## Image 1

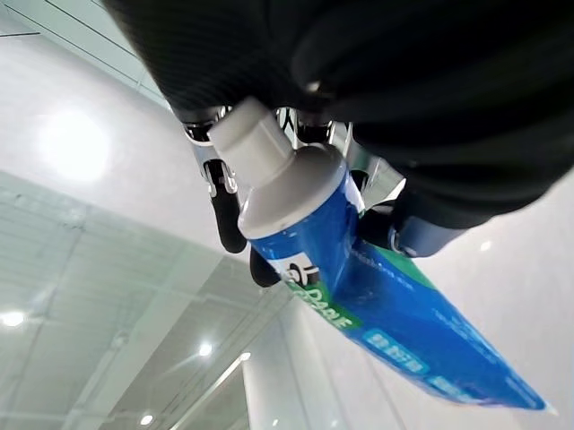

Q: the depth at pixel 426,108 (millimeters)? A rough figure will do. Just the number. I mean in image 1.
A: 57
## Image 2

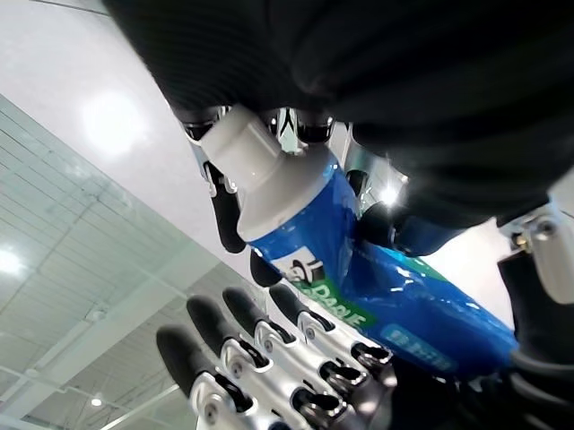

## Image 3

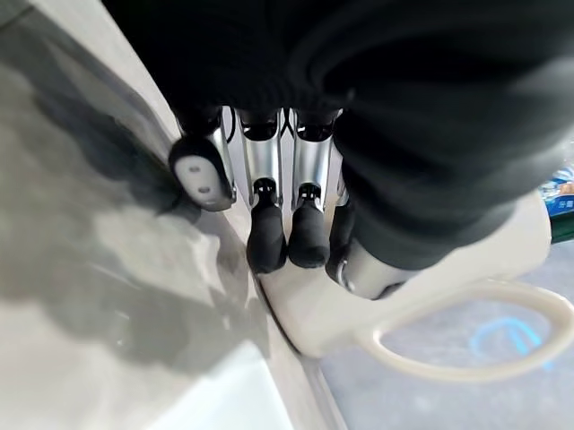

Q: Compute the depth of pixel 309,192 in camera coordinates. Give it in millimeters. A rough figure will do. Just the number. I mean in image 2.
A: 95
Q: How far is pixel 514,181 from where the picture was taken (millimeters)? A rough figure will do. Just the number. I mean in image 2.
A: 62
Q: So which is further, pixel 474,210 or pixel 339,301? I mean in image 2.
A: pixel 339,301
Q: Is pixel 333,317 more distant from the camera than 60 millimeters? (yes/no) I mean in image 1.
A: yes
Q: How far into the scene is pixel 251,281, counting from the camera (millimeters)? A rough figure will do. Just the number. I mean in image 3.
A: 146
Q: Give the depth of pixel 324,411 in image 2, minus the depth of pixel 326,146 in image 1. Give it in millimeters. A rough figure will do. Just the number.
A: 32
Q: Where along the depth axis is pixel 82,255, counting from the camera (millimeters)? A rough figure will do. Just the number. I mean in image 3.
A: 51
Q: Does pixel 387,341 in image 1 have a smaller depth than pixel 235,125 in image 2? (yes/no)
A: no
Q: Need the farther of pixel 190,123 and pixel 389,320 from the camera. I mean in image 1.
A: pixel 389,320
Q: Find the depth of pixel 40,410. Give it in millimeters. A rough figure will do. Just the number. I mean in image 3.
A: 35
